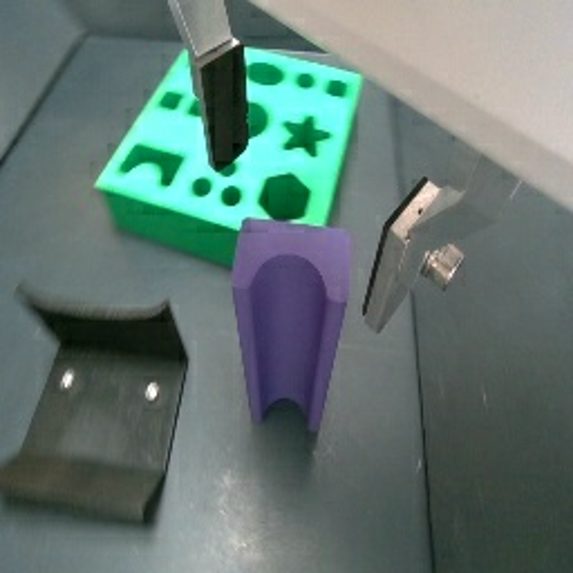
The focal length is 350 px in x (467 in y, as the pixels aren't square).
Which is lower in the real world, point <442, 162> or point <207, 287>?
Point <207, 287>

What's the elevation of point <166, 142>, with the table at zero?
0.05 m

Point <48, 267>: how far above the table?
0.00 m

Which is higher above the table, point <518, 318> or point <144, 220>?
Point <518, 318>

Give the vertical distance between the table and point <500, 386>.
0.05 m

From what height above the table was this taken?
0.29 m

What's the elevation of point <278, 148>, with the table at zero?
0.05 m

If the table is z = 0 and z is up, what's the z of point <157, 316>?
0.07 m

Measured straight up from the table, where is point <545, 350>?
0.08 m

